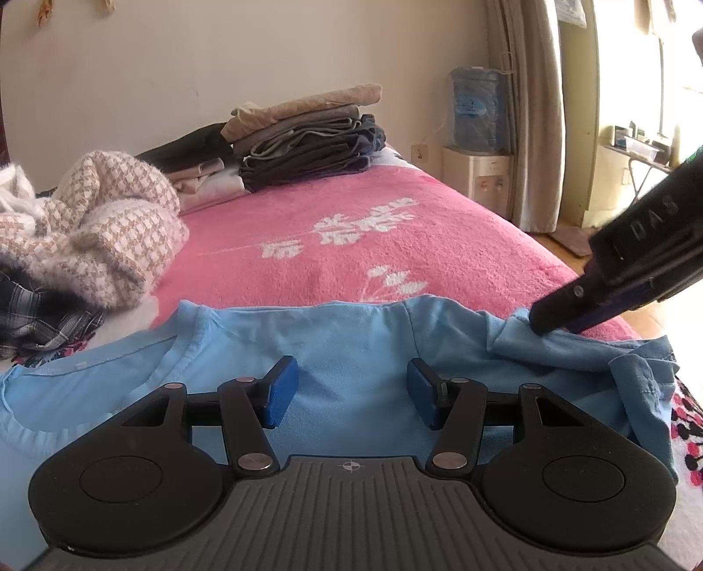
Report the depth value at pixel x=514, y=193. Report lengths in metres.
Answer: 1.296 metres
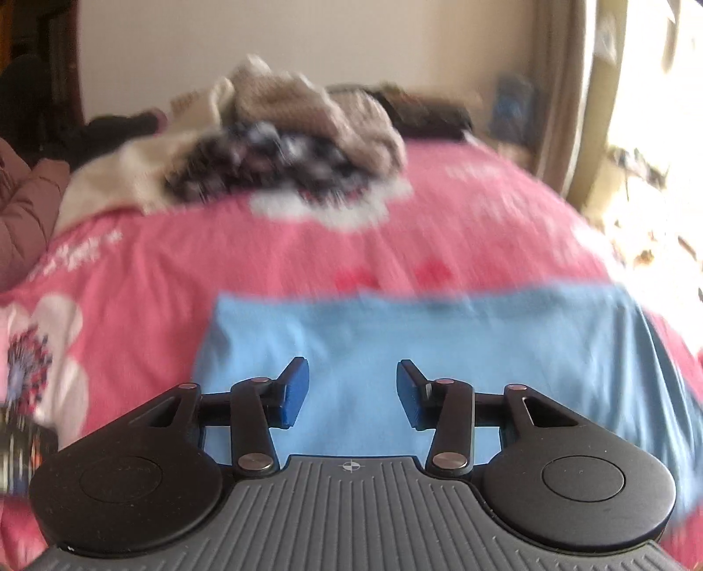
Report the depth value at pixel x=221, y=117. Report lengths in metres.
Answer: 0.411 metres
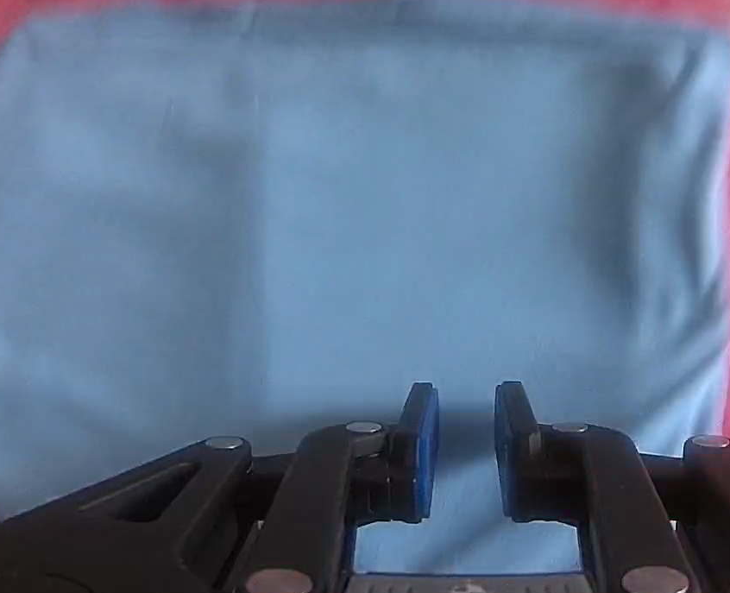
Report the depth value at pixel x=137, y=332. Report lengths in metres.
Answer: 0.220 metres
